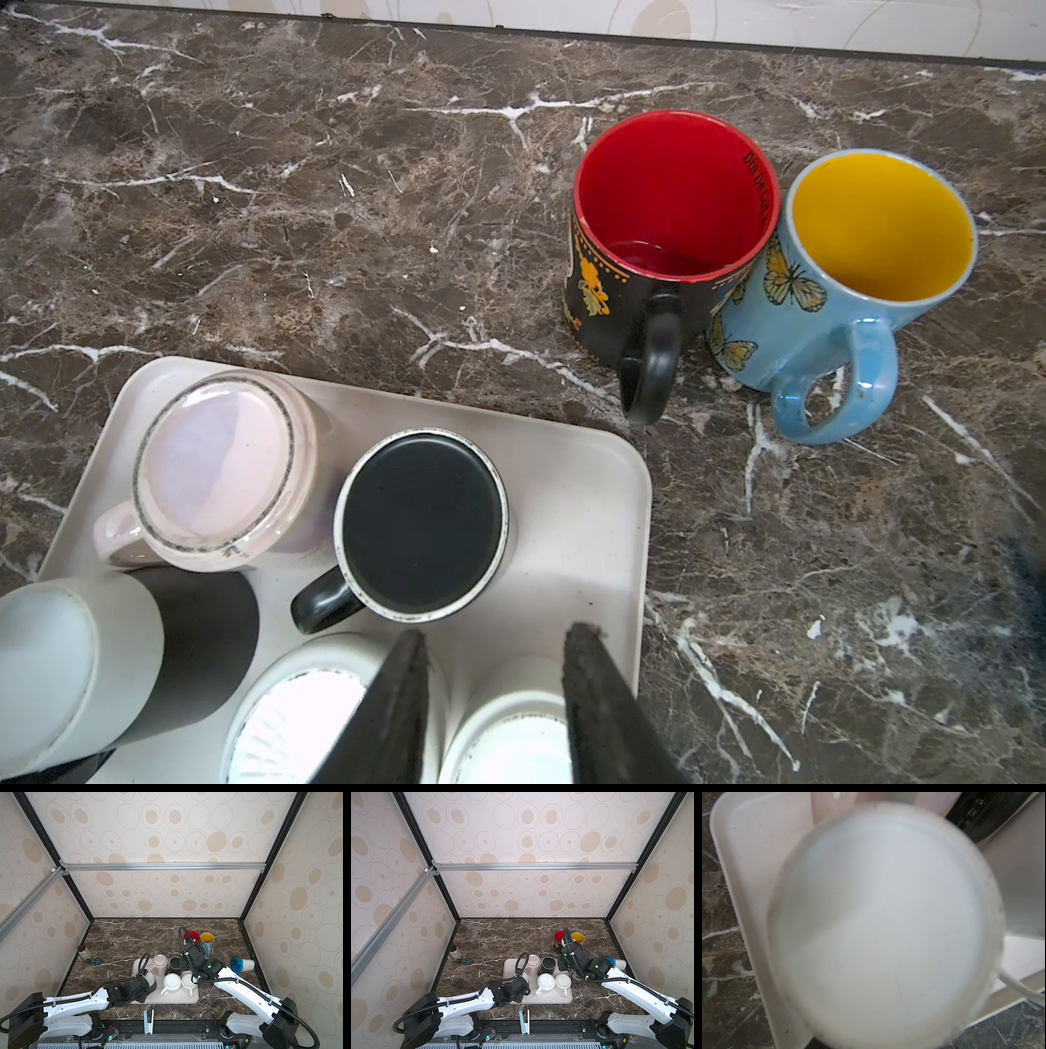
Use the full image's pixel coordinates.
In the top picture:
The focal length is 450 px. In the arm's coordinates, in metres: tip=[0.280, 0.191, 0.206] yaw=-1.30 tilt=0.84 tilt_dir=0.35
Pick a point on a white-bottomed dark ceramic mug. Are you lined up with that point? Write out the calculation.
White-bottomed dark ceramic mug: pixel (45, 664)
Going straight down, the gripper lands at: (521, 603)
Gap right in the image ≈ -0.198 m
Gap up in the image ≈ -0.017 m
Image right, in the arm's axes = (cos(yaw), sin(yaw)) = (cos(-1.30), sin(-1.30)) = (0.267, -0.964)
Image up, in the arm's axes = (-sin(yaw), cos(yaw)) = (0.964, 0.267)
Move = gap right × image right + gap up × image up = -0.198 × (0.267, -0.964) + (-0.017) × (0.964, 0.267) = (-0.069, 0.186) m
Target = tip + move = (0.280, 0.191) + (-0.069, 0.186) = (0.211, 0.377) m
Distance to move = √((-0.069)² + 0.186²) = 0.198 m
Lined up (within 0.02 m)? 0.198 ≥ 0.02, so no
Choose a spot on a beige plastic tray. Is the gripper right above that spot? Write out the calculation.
Beige plastic tray: pixel (582, 498)
Going straight down, the gripper lands at: (521, 603)
Gap right in the image ≈ 0.040 m
Gap up in the image ≈ 0.058 m
Image right, in the arm's axes = (cos(yaw), sin(yaw)) = (cos(-1.30), sin(-1.30)) = (0.267, -0.964)
Image up, in the arm's axes = (-sin(yaw), cos(yaw)) = (0.964, 0.267)
Move = gap right × image right + gap up × image up = 0.040 × (0.267, -0.964) + 0.058 × (0.964, 0.267) = (0.067, -0.023) m
Target = tip + move = (0.280, 0.191) + (0.067, -0.023) = (0.347, 0.168) m
Distance to move = √(0.067² + (-0.023)²) = 0.071 m
Lined up (within 0.02 m)? 0.071 ≥ 0.02, so no
